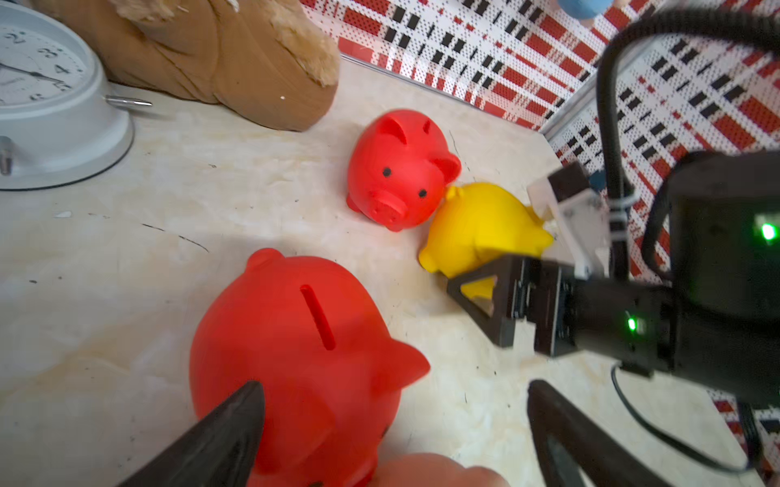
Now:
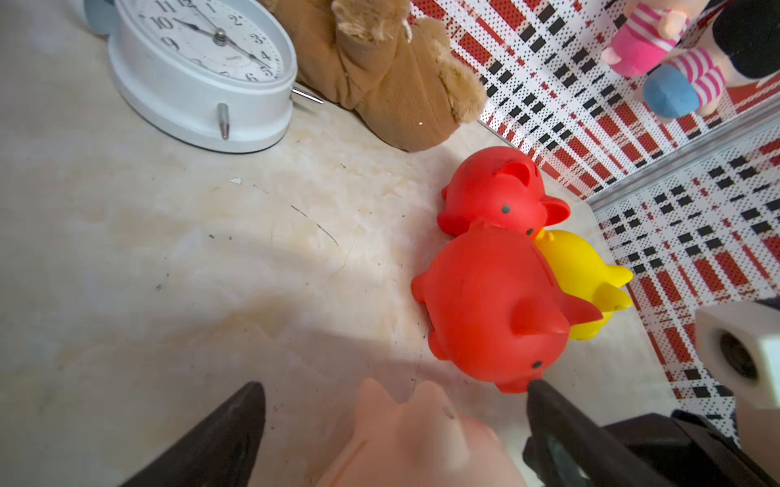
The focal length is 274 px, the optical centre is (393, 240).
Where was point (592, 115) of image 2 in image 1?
[518, 38]
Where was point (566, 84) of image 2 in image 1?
[479, 12]
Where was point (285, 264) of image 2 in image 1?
[138, 287]
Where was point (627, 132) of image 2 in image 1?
[560, 46]
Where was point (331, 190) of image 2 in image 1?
[197, 195]
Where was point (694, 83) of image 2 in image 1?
out of view
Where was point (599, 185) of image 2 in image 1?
[548, 111]
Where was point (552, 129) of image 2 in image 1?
[482, 65]
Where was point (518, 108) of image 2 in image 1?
[439, 52]
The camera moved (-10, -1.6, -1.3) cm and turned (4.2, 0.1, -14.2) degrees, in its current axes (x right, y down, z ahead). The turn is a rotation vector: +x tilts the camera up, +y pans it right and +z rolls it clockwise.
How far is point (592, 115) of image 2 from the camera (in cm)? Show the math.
In image 1: (518, 38)
Lens distortion: small, but non-square pixels can throw off triangulation
Depth ≈ 60.9 cm
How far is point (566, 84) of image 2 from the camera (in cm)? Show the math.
In image 1: (479, 12)
Lens distortion: small, but non-square pixels can throw off triangulation
Depth ≈ 55.8 cm
